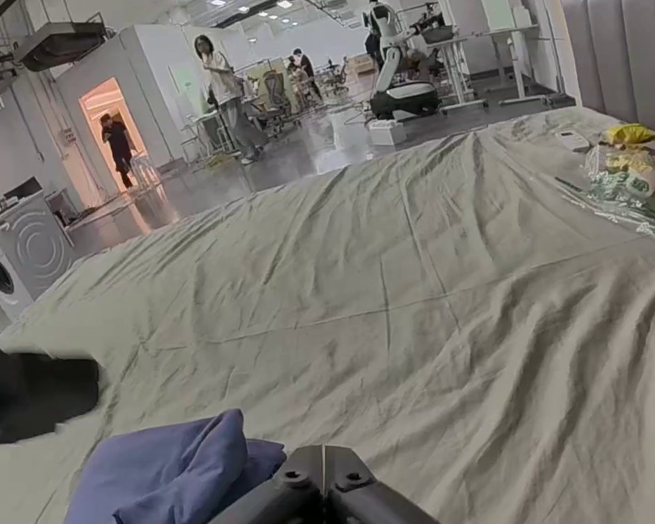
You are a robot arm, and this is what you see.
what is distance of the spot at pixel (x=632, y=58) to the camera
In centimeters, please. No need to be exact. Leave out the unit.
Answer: 64
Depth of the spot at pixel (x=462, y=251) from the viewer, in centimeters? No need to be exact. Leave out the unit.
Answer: 55
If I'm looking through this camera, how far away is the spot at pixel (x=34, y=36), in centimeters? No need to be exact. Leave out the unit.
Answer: 482
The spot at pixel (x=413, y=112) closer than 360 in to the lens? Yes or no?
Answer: yes
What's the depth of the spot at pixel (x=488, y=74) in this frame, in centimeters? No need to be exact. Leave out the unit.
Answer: 500
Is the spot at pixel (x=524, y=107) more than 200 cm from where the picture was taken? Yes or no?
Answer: yes
